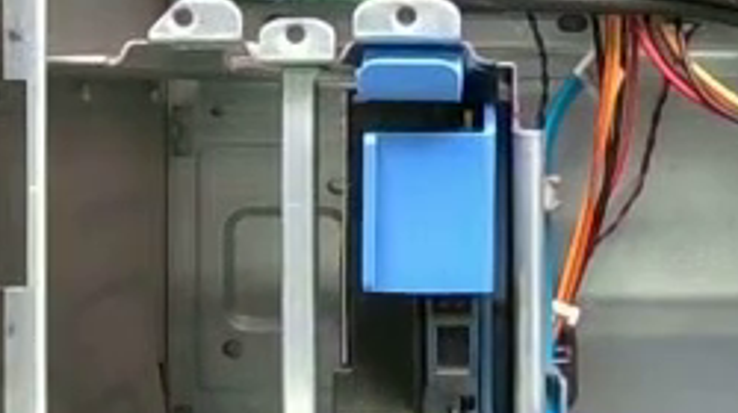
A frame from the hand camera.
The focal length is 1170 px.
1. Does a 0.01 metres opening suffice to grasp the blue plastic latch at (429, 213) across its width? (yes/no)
no
